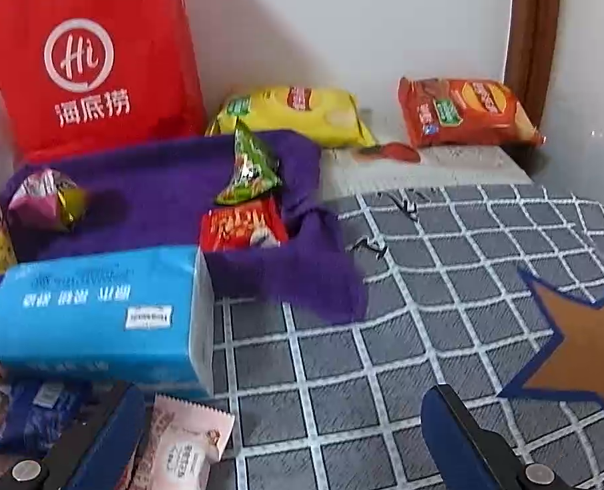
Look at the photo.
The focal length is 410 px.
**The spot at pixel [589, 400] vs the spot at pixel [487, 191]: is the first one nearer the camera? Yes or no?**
Yes.

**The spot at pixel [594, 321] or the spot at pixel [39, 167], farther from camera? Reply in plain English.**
Given the spot at pixel [594, 321] and the spot at pixel [39, 167], the farther one from the lens is the spot at pixel [39, 167].

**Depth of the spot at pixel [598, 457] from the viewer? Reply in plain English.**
The spot at pixel [598, 457] lies at roughly 17.8 cm from the camera.

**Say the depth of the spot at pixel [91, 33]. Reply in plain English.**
The spot at pixel [91, 33] is at a depth of 34.4 cm.

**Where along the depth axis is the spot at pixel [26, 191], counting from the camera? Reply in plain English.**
The distance between the lens and the spot at pixel [26, 191] is 30.4 cm.

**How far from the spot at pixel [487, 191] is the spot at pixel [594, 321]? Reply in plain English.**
The straight-line distance between the spot at pixel [594, 321] and the spot at pixel [487, 191] is 17.4 cm.

